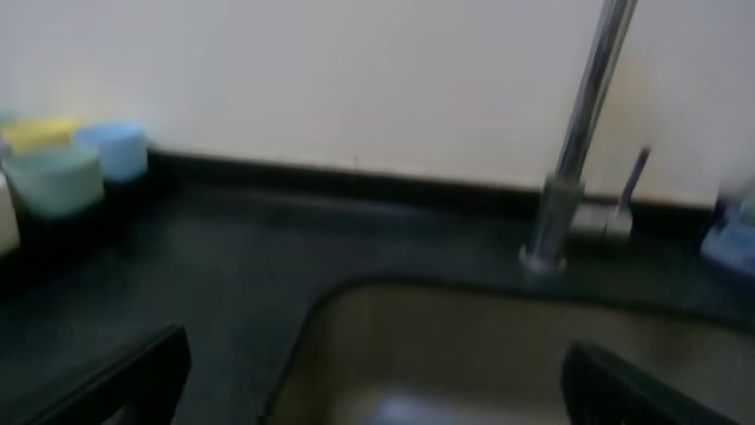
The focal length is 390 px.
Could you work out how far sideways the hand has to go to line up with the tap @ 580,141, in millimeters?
Right 180 mm
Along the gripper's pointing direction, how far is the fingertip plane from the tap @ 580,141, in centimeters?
About 27.1 cm
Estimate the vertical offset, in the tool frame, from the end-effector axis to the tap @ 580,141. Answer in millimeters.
Down 28 mm
